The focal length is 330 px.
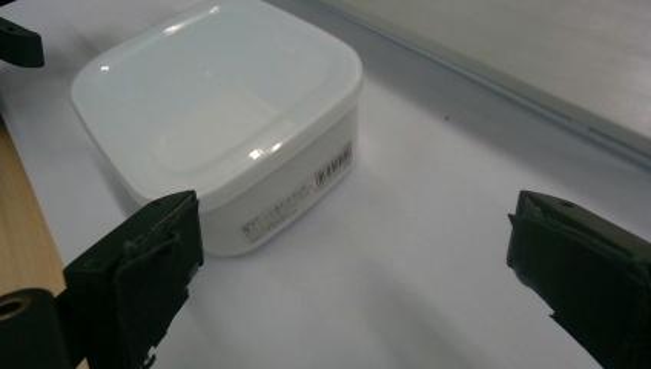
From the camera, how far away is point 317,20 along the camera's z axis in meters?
0.29

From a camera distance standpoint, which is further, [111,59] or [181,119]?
[111,59]

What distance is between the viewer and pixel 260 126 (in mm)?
135

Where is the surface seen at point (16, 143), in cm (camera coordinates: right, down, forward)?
(-22.5, -2.9, 24.2)

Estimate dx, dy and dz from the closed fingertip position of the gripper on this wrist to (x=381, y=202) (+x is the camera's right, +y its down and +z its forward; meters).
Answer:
(0.022, 0.003, 0.068)

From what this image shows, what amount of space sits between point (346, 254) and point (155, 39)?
14.8cm

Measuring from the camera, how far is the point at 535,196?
0.274ft

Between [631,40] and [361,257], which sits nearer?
[361,257]

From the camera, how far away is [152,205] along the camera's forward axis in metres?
0.08

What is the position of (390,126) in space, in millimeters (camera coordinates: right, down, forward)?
(41, -36, 210)

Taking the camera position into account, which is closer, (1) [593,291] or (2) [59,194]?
(1) [593,291]

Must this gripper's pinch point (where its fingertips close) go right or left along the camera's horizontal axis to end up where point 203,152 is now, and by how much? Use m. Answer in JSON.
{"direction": "left", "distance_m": 0.056}

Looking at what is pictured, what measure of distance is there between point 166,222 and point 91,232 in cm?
15.3

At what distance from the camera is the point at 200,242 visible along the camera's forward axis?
0.292 ft

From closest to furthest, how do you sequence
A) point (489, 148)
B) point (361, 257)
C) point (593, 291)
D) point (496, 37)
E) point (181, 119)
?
point (593, 291)
point (181, 119)
point (361, 257)
point (489, 148)
point (496, 37)

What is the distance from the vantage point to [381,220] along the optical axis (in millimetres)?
175

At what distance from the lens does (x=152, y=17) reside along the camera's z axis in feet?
1.07

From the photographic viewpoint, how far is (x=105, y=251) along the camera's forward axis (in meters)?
0.06

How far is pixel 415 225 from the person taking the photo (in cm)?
17.1

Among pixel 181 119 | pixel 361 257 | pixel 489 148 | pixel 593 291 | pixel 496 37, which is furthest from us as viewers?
pixel 496 37

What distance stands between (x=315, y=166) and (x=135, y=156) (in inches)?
2.97

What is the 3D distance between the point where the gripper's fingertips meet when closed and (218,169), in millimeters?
51

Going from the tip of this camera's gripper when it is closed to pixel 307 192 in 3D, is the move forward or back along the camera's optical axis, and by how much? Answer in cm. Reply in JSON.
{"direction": "forward", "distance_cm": 5.5}

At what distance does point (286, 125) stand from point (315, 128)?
1.2 cm

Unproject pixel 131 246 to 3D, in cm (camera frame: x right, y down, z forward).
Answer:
(-3.7, 1.2, 6.4)

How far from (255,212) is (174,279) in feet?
0.24

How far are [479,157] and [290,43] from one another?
12.1 cm
